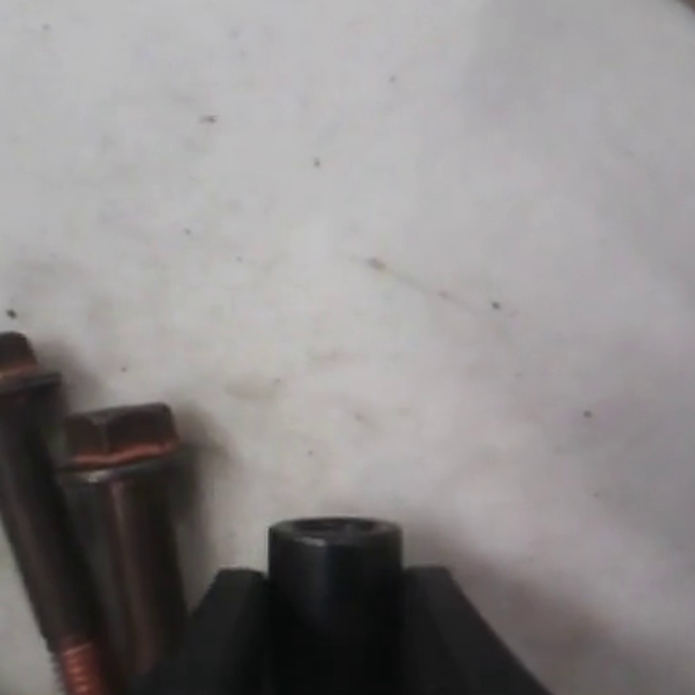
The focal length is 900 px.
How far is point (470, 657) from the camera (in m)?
0.09
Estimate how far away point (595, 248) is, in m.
0.13
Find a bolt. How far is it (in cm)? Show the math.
Position in the image: (120, 448)
Opposite edges: (118, 407), (129, 676)
Size in the image = sqrt((129 - 118)^2 + (676 - 407)^2) = 269 px
Real size ≈ 4.2 cm
Distance = focal length * real size / size in the image = 900 * 4.2 / 269 = 14.1 cm
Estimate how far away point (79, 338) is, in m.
0.14
